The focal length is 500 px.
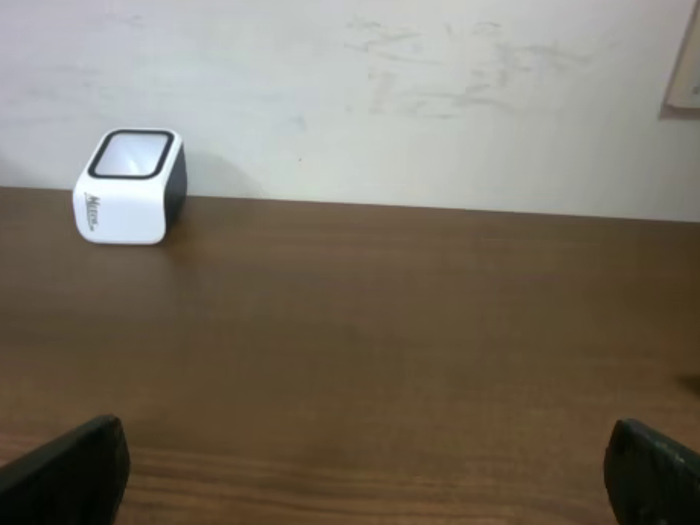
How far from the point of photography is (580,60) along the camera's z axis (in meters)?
0.533

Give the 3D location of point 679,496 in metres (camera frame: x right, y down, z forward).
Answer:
(0.049, 0.035, 0.072)

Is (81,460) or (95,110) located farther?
(95,110)

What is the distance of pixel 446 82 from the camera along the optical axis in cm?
55.6

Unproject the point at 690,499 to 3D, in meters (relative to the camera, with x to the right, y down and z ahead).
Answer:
(0.049, 0.034, 0.069)

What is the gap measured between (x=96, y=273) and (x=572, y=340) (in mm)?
428

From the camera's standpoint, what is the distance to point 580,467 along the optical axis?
29.0cm

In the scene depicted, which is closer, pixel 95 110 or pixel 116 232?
pixel 116 232

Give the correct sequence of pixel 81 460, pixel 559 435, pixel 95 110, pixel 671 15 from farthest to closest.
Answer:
pixel 95 110 → pixel 671 15 → pixel 559 435 → pixel 81 460

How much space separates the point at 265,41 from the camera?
0.549 metres

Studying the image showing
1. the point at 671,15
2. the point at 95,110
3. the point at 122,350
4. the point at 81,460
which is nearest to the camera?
the point at 81,460

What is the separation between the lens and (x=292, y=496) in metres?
0.271

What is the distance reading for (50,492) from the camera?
2.92 inches

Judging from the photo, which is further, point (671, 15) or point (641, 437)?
point (671, 15)

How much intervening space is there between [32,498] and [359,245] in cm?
46.3

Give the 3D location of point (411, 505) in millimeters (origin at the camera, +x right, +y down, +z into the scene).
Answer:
(34, 133, 268)

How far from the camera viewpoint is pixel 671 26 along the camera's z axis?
20.04 inches

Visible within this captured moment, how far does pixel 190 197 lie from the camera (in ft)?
2.068

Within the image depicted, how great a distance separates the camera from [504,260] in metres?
0.509

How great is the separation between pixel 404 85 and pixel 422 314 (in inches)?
11.10

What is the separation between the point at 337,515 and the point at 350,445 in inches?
1.82

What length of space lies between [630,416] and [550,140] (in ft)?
1.172

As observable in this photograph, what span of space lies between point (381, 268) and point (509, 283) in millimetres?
124
